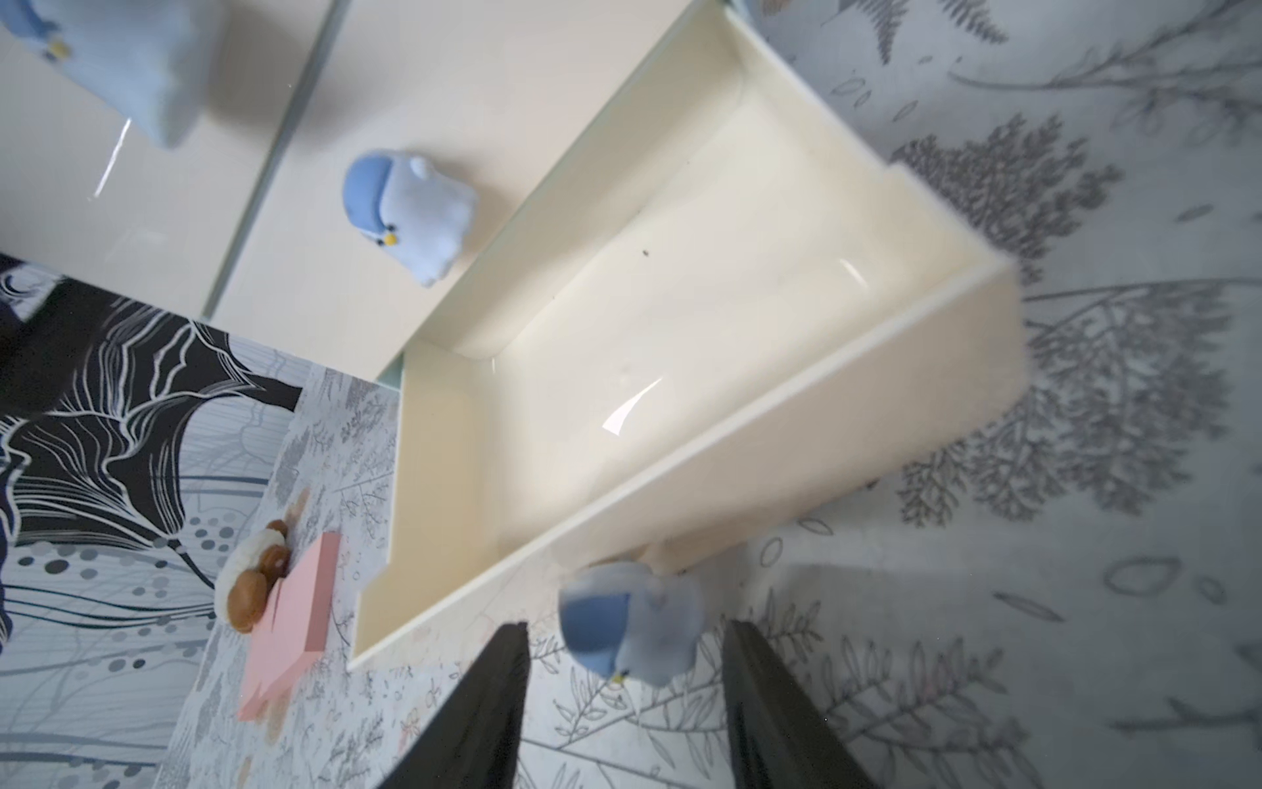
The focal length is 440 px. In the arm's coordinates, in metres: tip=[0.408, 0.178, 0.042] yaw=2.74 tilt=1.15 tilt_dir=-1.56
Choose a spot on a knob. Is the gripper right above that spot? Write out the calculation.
Knob: pixel (632, 621)
Spot straight below the gripper: (628, 647)
Error right in the picture ≈ 0.007 m
Error up in the picture ≈ 0.004 m
Picture right, in the arm's axes = (cos(yaw), sin(yaw)) = (cos(2.74), sin(2.74)) = (-0.920, 0.391)
Picture up, in the arm's axes = (-sin(yaw), cos(yaw)) = (-0.391, -0.920)
Move = error right · picture right + error up · picture up = 0.007 · (-0.920, 0.391) + 0.004 · (-0.391, -0.920) = (-0.008, -0.001) m
Target = tip + move = (0.408, 0.178) + (-0.008, -0.001) = (0.400, 0.177) m
Distance to move = √((-0.008)² + (-0.001)²) = 0.008 m
Lined up (within 0.02 m)? 0.008 < 0.02, so yes
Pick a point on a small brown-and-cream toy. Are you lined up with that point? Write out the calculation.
Small brown-and-cream toy: pixel (250, 577)
Spot straight below the gripper: (628, 647)
Error right in the picture ≈ -0.423 m
Error up in the picture ≈ 0.055 m
Picture right, in the arm's axes = (cos(yaw), sin(yaw)) = (cos(2.74), sin(2.74)) = (-0.920, 0.391)
Picture up, in the arm's axes = (-sin(yaw), cos(yaw)) = (-0.391, -0.920)
Move = error right · picture right + error up · picture up = -0.423 · (-0.920, 0.391) + 0.055 · (-0.391, -0.920) = (0.368, -0.216) m
Target = tip + move = (0.408, 0.178) + (0.368, -0.216) = (0.776, -0.038) m
Distance to move = √(0.368² + (-0.216)²) = 0.427 m
Lined up (within 0.02 m)? 0.427 ≥ 0.02, so no
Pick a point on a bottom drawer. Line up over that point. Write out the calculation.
Bottom drawer: pixel (649, 320)
Spot straight below the gripper: (628, 647)
Error right in the picture ≈ -0.004 m
Error up in the picture ≈ 0.095 m
Picture right, in the arm's axes = (cos(yaw), sin(yaw)) = (cos(2.74), sin(2.74)) = (-0.920, 0.391)
Picture up, in the arm's axes = (-sin(yaw), cos(yaw)) = (-0.391, -0.920)
Move = error right · picture right + error up · picture up = -0.004 · (-0.920, 0.391) + 0.095 · (-0.391, -0.920) = (-0.033, -0.089) m
Target = tip + move = (0.408, 0.178) + (-0.033, -0.089) = (0.375, 0.089) m
Distance to move = √((-0.033)² + (-0.089)²) = 0.095 m
Lined up to begin with (within 0.02 m)? 0.095 ≥ 0.02, so no
